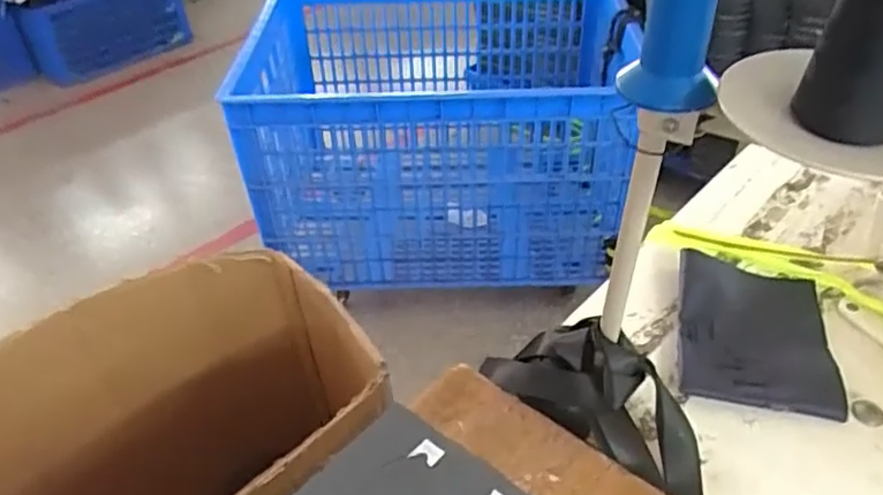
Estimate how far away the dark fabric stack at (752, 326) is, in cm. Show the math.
Edge pixels: (683, 250), (844, 421)
Real span ≈ 21.0 cm
Span in pixels = √((844 - 683)² + (421 - 250)²) = 235 px
Focal length ≈ 700 px
Depth = focal length × real span / span in pixels = 700 × 21.0 / 235 = 62.6 cm
